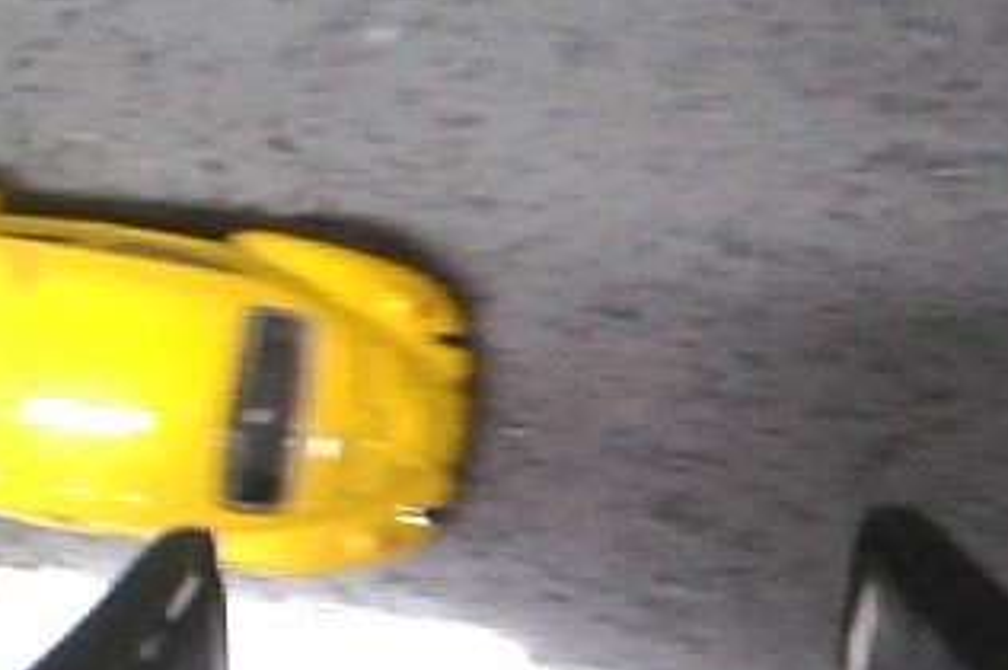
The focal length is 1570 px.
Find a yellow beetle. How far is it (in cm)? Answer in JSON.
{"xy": [263, 387], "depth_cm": 20.5}
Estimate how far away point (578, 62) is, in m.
0.237
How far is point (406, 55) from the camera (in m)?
0.240
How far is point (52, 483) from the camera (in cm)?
20.3
